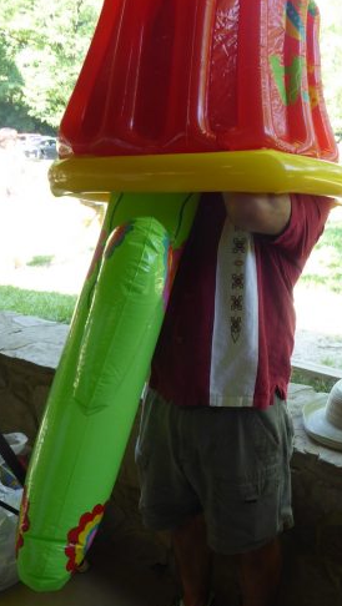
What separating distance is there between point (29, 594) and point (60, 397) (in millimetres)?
1221

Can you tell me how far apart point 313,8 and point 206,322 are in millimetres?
694

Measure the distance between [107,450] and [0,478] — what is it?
4.02 feet

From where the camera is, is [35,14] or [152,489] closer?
[152,489]

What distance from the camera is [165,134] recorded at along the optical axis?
3.41 ft

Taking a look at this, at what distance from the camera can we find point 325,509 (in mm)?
1458

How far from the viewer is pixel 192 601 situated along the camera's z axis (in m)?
1.65

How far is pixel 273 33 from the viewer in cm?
105

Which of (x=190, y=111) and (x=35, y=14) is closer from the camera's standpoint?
(x=190, y=111)

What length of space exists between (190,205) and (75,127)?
0.30 m

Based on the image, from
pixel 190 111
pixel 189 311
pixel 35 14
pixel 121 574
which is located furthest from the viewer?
pixel 35 14

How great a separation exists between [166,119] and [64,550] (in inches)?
32.5

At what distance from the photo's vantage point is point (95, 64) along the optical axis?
120 cm

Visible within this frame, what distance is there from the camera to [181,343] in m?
1.22

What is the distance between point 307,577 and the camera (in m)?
1.54

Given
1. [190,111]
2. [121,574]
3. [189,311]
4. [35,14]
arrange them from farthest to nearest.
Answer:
[35,14] > [121,574] > [189,311] > [190,111]

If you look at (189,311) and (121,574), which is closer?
(189,311)

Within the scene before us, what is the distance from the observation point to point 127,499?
2017 mm

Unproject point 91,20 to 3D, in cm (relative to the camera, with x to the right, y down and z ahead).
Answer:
(-60, -214, 425)

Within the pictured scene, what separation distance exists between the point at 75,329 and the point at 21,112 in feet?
17.5

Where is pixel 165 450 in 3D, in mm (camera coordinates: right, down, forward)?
(-14, 365, 1335)

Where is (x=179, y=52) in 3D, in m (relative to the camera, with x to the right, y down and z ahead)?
(0.02, -0.47, 1.05)

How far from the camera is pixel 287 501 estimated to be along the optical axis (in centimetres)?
133
